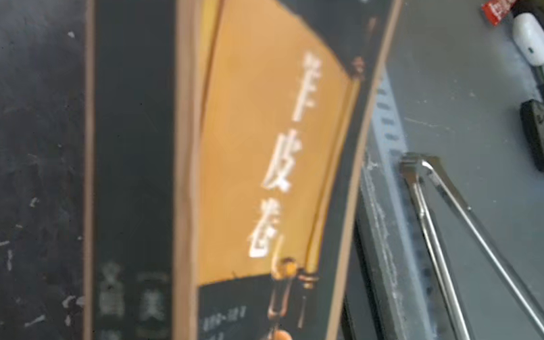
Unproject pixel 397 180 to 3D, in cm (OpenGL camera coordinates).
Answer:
(7.7, -0.8, -33.9)

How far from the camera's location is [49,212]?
14.6 cm

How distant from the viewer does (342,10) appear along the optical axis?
124mm

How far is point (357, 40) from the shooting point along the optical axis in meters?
0.136

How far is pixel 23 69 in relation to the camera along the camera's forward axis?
15.5 cm

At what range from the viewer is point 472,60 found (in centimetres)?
53.9

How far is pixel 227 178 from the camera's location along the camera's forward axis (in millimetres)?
99

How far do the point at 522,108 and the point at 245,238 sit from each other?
0.552 m

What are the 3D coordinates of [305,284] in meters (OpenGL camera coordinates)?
(0.009, -0.033, -0.146)

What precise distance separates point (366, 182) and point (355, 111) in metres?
0.166

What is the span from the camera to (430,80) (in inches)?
17.32

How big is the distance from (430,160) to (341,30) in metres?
0.231

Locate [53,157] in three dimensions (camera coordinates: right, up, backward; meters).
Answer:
(-0.080, 0.005, -0.154)

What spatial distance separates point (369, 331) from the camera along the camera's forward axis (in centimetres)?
26.8

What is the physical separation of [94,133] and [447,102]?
436mm

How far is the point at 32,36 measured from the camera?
162mm
